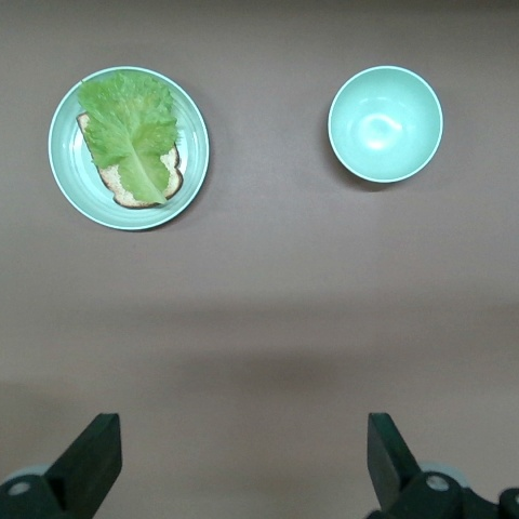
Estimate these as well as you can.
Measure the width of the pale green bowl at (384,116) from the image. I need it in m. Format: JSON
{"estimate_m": 0.134}
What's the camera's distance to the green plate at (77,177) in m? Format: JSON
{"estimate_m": 0.534}
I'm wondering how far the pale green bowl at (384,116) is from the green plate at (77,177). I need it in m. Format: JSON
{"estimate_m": 0.400}
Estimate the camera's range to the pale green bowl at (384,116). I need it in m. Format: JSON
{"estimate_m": 0.530}
